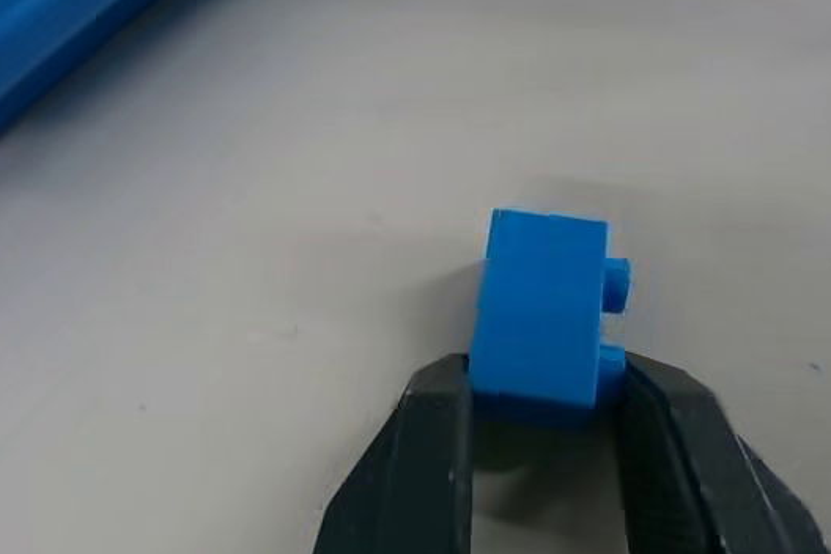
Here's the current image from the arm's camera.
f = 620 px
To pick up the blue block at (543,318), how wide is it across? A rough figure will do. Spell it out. Two centimetres.
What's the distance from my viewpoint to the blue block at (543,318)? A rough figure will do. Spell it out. Nine centimetres.
